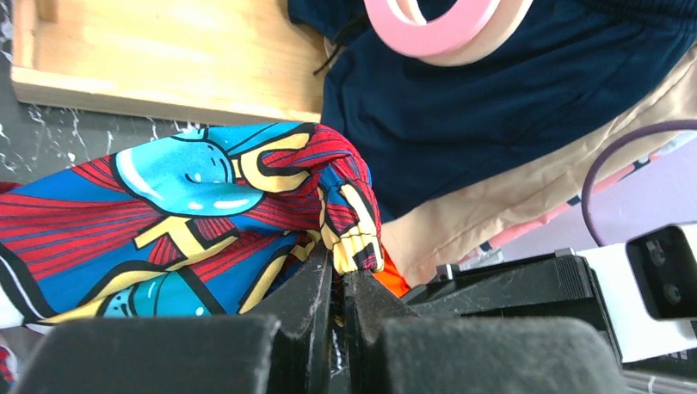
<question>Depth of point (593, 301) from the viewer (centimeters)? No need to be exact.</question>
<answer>roughly 19 centimeters</answer>
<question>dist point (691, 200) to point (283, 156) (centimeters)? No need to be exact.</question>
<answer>roughly 71 centimeters</answer>
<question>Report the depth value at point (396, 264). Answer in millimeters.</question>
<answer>roughly 627 millimeters</answer>
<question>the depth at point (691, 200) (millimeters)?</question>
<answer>roughly 575 millimeters</answer>
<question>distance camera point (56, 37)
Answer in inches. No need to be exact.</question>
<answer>roughly 16 inches</answer>
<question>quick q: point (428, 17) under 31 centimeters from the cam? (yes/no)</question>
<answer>no</answer>
